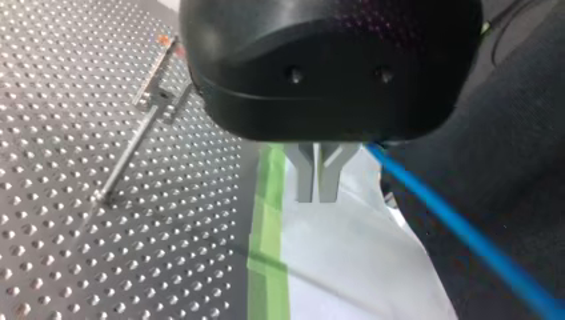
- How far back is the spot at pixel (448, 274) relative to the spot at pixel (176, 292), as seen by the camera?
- ~0.34 meters
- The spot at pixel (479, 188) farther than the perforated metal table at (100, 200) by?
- ~0.33 meters
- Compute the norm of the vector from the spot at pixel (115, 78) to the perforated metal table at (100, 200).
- ~0.19 meters
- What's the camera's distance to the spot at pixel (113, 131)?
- ~0.43 meters
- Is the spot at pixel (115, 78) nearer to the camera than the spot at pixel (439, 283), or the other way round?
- the spot at pixel (115, 78)
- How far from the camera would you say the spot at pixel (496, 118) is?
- ~0.70 meters
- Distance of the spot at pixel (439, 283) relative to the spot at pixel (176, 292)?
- ~0.49 meters
